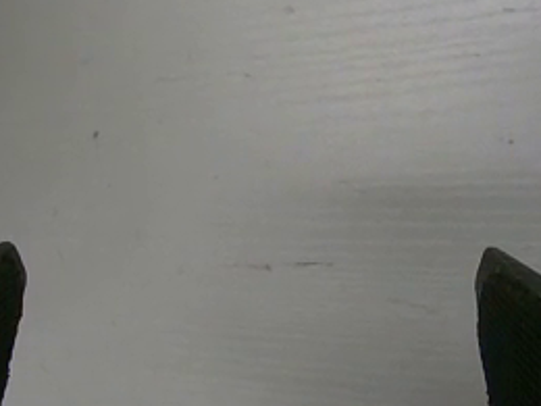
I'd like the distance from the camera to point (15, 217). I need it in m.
Its depth is about 0.301 m.
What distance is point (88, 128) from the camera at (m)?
The depth is 0.285 m.
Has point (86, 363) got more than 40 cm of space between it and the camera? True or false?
false
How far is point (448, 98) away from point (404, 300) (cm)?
~6.4 cm
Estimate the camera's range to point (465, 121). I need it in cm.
It's roughly 23.9 cm from the lens.
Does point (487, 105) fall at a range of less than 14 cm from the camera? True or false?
false
